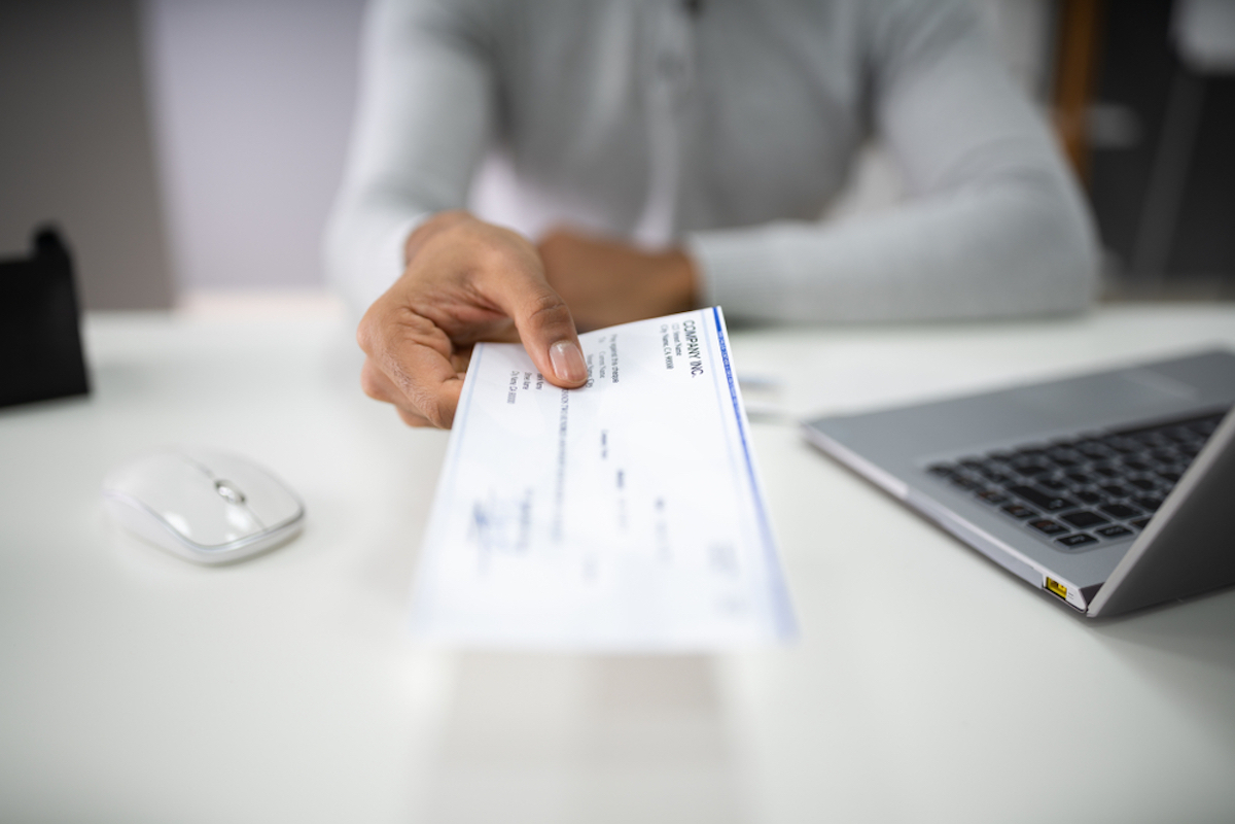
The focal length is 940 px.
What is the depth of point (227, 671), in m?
0.340
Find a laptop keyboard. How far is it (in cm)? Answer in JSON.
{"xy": [1085, 481], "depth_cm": 43.1}
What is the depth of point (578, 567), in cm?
29.8
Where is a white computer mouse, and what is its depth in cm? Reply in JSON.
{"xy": [204, 503], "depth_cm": 40.3}
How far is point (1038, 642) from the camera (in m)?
0.354
